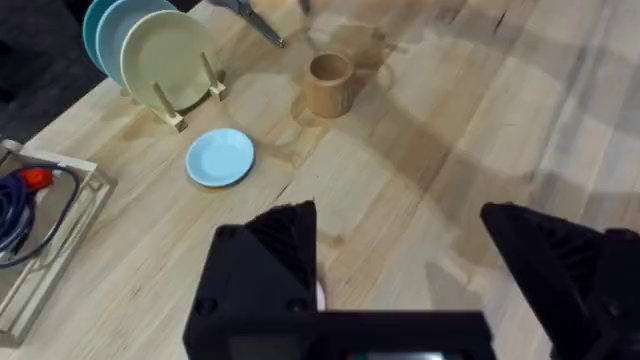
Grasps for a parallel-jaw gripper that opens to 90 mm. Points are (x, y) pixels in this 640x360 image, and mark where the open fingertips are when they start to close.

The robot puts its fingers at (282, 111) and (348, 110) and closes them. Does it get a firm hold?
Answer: No

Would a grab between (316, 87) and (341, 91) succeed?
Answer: No

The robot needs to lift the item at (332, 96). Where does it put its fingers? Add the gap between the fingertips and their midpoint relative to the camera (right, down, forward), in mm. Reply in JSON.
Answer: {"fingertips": [[297, 87], [361, 85]], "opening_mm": 77, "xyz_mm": [15, -118, 443]}

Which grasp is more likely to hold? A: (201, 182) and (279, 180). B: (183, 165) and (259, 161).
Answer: B

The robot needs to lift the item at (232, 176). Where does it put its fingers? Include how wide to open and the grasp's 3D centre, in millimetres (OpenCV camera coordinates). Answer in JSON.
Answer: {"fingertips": [[185, 176], [256, 143]], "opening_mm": 90, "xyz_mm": [-112, -28, 430]}

